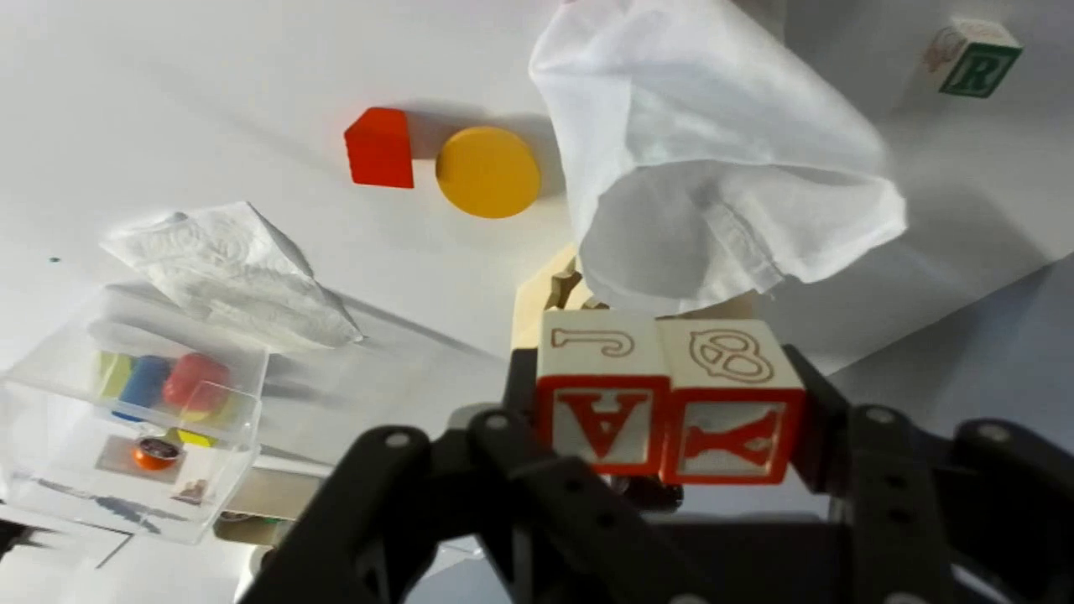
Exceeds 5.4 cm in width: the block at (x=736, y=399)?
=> no
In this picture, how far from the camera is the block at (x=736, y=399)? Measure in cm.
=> 13.9 cm
